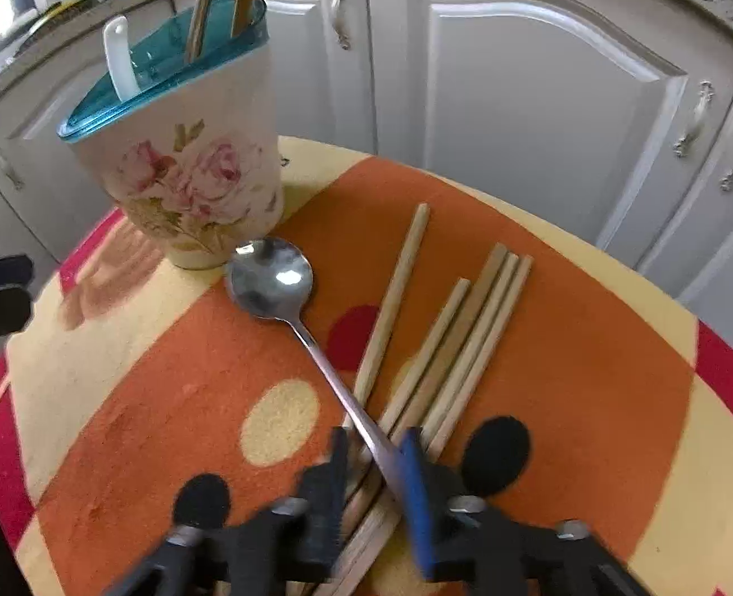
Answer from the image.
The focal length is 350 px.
[request] Between pixel [541, 403] and pixel [518, 308], which is at greater depth?
[reply] Pixel [518, 308].
[request] please estimate depth for pixel [638, 534]
Answer in cm.
[reply] 9.1 centimetres.
[request] Which has the larger depth value, pixel [307, 529] or pixel [410, 400]?
[reply] Pixel [410, 400].
[request] From the camera, how far is pixel [422, 473] in cm?
[reply] 8.8 centimetres.
[request] What's the z-distance of pixel [82, 367] from the camera in cm?
[reply] 16.2 centimetres.
